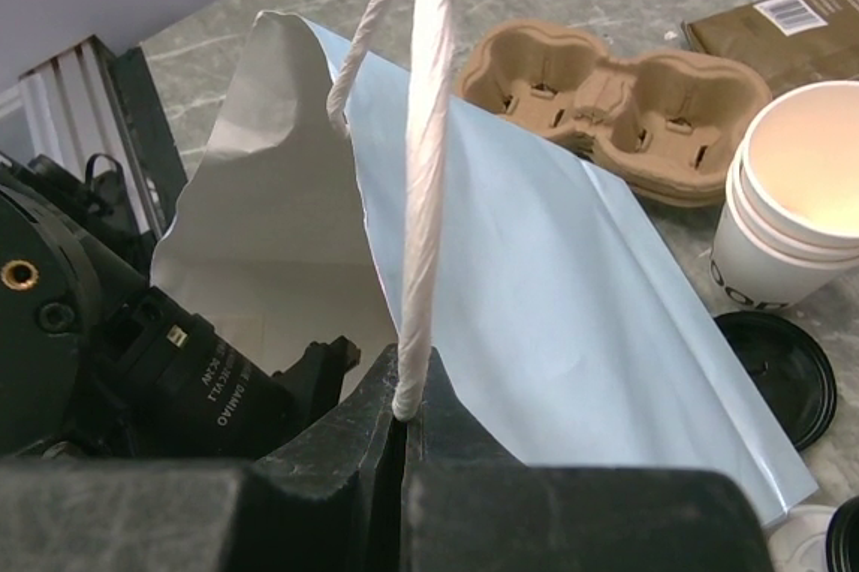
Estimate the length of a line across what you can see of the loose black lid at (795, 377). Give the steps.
True size ≈ 7.9 cm
Endpoints: (754, 312), (826, 427)
Apparent size = √((826 - 754)² + (427 - 312)²) = 136 px
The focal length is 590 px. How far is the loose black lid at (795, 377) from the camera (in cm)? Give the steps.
Distance = focal length · true size / apparent size = 590 · 7.9 / 136 = 34.3 cm
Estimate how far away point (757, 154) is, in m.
0.298
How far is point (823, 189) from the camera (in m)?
0.288
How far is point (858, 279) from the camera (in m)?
0.393
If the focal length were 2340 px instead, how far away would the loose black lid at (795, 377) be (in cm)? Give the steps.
Distance = focal length · true size / apparent size = 2340 · 7.9 / 136 = 135.9 cm
